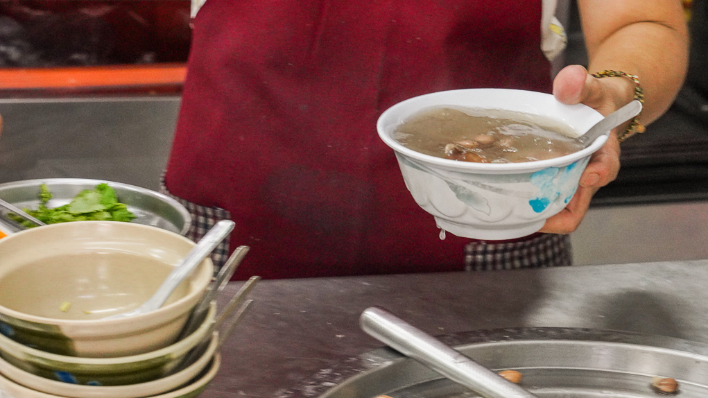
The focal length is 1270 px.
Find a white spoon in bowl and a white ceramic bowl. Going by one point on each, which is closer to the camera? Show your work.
White spoon in bowl: at (184, 267), depth ~ 80.7 cm
White ceramic bowl: at (491, 184), depth ~ 90.1 cm
Depths: 80.7 < 90.1
Answer: white spoon in bowl
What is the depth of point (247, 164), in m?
1.272
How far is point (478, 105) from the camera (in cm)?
101.7
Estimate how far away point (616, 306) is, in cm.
111.0
